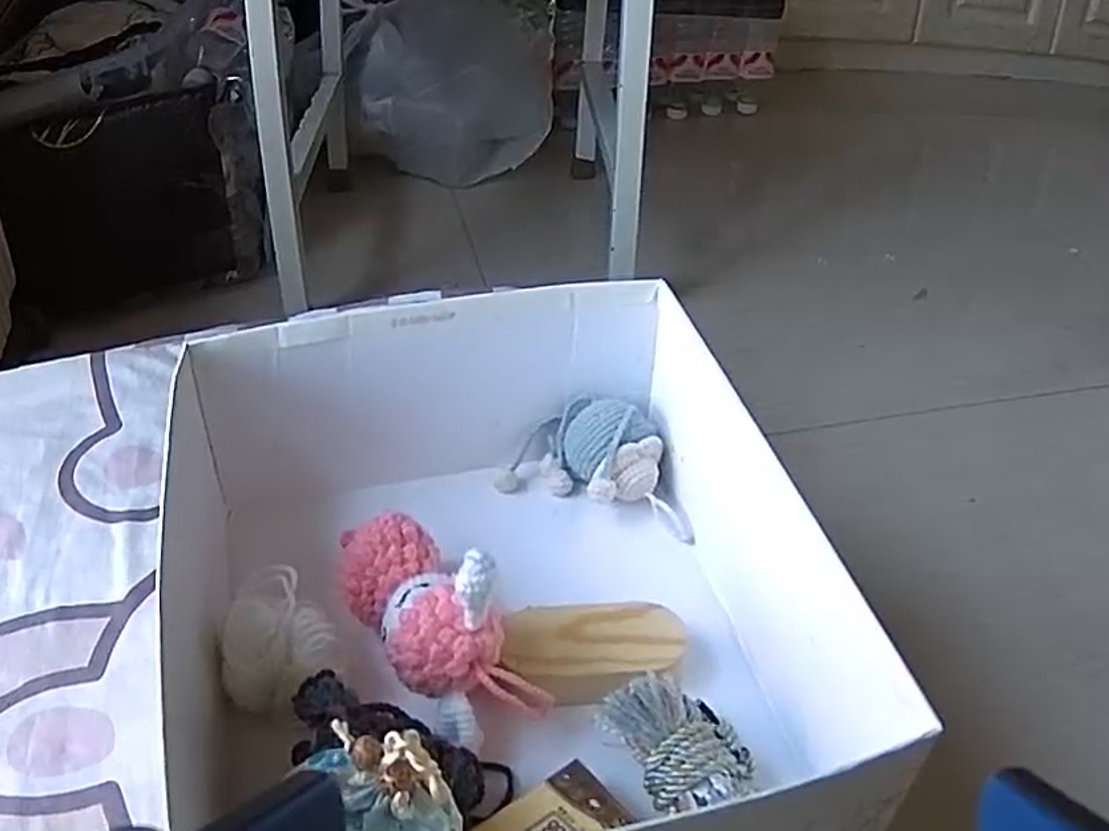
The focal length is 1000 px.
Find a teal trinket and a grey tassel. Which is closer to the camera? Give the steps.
Teal trinket: at (398, 803), depth ≈ 32.8 cm
Grey tassel: at (682, 743), depth ≈ 40.9 cm
Compare the depths: 32.8 < 40.9
Closer: teal trinket
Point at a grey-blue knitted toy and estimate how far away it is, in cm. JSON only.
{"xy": [603, 436], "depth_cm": 54.5}
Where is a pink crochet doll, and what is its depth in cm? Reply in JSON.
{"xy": [436, 621], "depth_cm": 40.1}
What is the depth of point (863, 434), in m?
0.90
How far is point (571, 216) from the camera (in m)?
1.16
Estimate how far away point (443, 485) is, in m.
0.55
